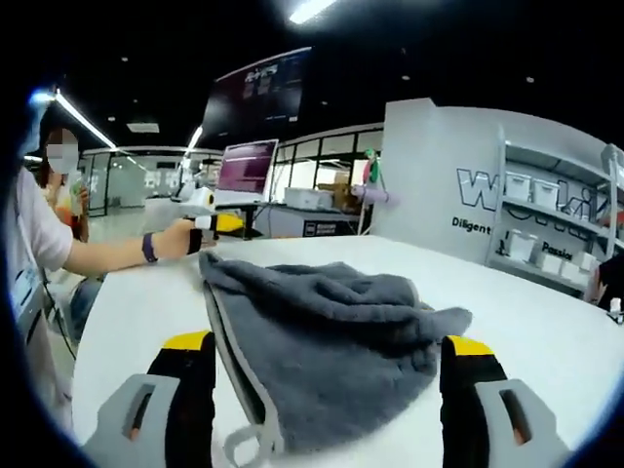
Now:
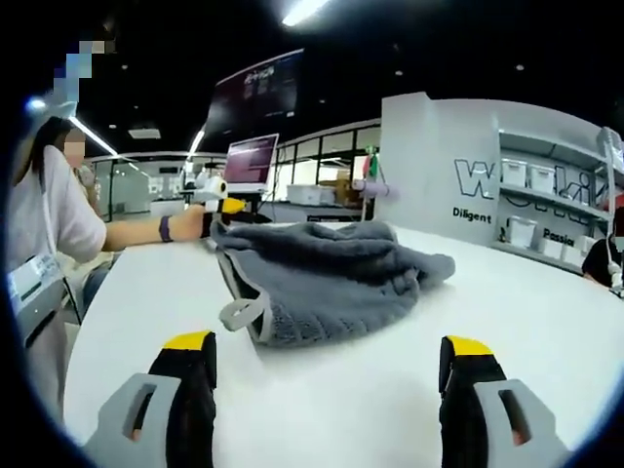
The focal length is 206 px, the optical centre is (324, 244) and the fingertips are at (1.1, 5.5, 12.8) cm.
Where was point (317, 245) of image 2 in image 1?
[326, 309]
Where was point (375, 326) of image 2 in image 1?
[390, 414]
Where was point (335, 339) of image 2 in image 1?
[345, 438]
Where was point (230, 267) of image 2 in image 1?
[220, 326]
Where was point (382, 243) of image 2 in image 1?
[403, 310]
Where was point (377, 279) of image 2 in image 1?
[393, 349]
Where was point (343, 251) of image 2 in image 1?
[356, 317]
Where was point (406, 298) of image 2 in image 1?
[424, 376]
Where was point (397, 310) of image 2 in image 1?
[414, 392]
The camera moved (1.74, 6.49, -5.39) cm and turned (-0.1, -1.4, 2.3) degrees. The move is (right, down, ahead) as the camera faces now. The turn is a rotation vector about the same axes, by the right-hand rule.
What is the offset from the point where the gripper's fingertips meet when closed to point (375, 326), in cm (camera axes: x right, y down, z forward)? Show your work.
Match in image 1: (390, 414)
Lens distortion: too large to triangulate
Estimated depth ≈ 16.9 cm
Right of the camera ≈ 4.5 cm
Down from the camera ≈ 7.3 cm
From the fingertips = (right, down, depth) - fingertips = (4.5, 7.3, 16.9) - (1.1, 5.5, 12.8) = (3.4, 1.8, 4.1) cm
Would closing now pinch that exact spot? no
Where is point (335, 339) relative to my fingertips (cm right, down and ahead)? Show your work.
Match in image 1: (345, 438)
Lens distortion: too large to triangulate
Estimated depth ≈ 16.1 cm
Right of the camera ≈ 0.9 cm
Down from the camera ≈ 8.1 cm
From the fingertips = (right, down, depth) - fingertips = (0.9, 8.1, 16.1) - (1.1, 5.5, 12.8) = (-0.2, 2.6, 3.3) cm
Would closing now pinch that exact spot? no
